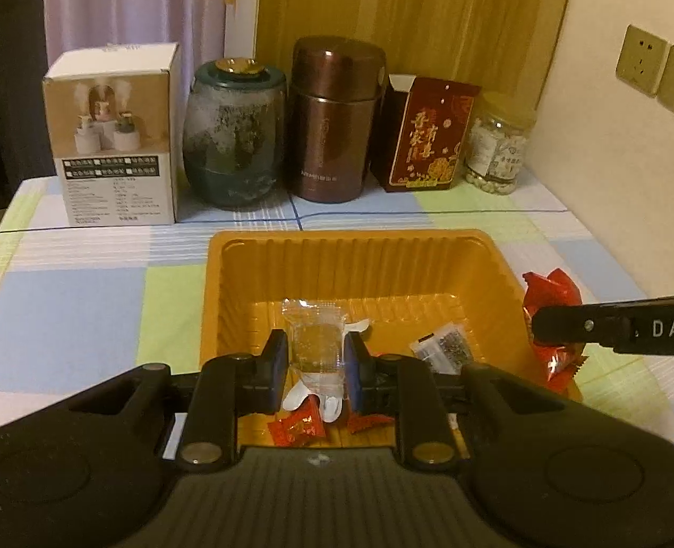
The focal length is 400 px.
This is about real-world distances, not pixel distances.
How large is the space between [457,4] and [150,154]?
1.512 ft

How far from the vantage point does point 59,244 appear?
1.199 feet

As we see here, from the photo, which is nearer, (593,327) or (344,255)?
(593,327)

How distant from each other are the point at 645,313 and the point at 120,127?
0.422m

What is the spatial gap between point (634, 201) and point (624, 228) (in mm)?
48

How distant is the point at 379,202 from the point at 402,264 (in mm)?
165

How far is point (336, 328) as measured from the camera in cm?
16.2

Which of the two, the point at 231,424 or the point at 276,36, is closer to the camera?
the point at 231,424

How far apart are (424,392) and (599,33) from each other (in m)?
0.672

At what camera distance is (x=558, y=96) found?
569mm

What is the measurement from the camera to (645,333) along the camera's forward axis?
0.388 feet

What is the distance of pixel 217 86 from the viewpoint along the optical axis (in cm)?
36.2

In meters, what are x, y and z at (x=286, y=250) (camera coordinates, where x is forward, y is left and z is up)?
(0.350, 0.045, 0.021)

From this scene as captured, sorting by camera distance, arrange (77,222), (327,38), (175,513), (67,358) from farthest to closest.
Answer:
(327,38)
(77,222)
(67,358)
(175,513)

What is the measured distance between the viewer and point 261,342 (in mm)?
339

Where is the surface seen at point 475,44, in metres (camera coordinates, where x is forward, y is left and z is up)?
(0.507, -0.216, 0.344)

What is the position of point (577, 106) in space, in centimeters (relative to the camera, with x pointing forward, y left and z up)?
(53.7, -41.0, 27.1)

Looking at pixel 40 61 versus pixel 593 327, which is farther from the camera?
pixel 40 61

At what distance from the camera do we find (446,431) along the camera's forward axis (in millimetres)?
69

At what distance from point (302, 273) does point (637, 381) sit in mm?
399

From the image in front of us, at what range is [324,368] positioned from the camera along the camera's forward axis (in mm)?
152

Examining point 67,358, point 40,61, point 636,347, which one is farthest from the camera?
point 40,61

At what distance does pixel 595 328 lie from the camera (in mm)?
146
